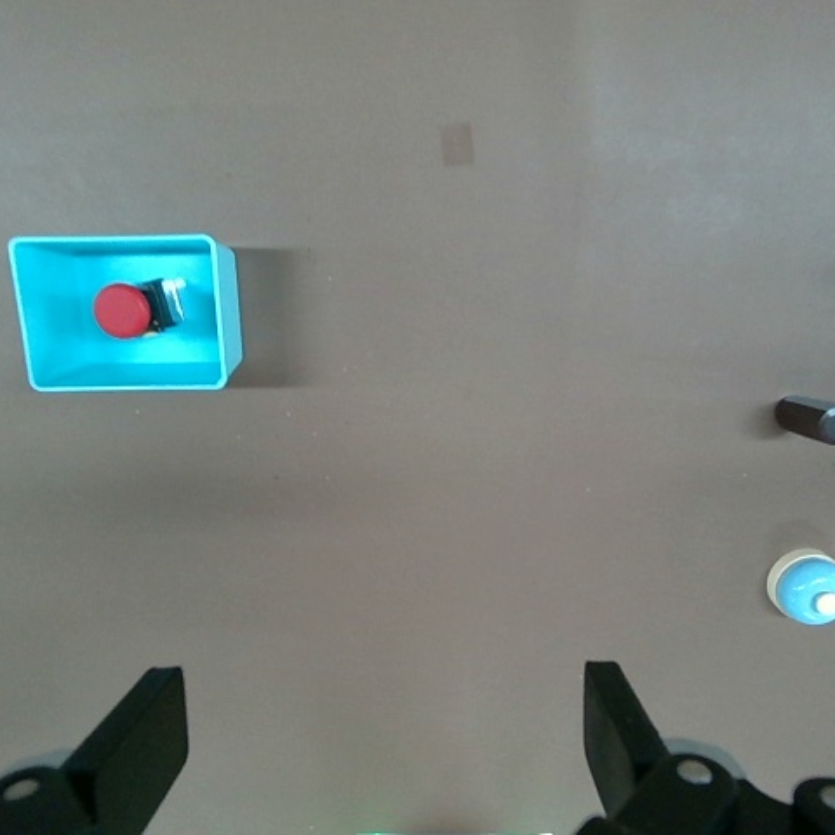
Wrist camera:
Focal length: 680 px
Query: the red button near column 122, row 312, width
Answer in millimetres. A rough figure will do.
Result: Approximately 38 millimeters.
